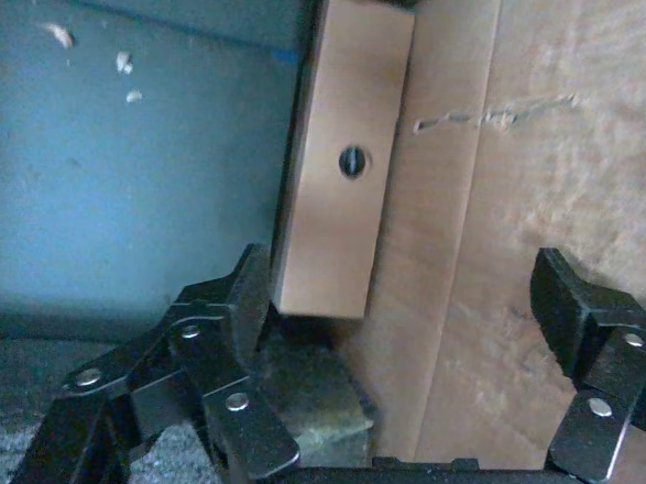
How far off is pixel (103,279) from whoever took this picture, in m? Answer in JSON.
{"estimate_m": 0.301}
Depth to pixel (103,55), please. [m] Answer in JSON.
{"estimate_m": 0.272}
What is the distance between the camera and pixel (127,328), in m? Answer in JSON.
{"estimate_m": 0.312}
Tell me how far it is between pixel (55,67) and pixel (103,55). [m] Answer in JSON.
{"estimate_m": 0.025}
What distance is pixel (98,231) from the camera at, in m? Answer in JSON.
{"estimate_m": 0.293}
Estimate the distance that separates pixel (127,328) and pixel (20,275). [m] Answer in JSON.
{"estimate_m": 0.065}
Guess how far pixel (10,141) is from the lens. [m] Answer in JSON.
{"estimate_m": 0.273}
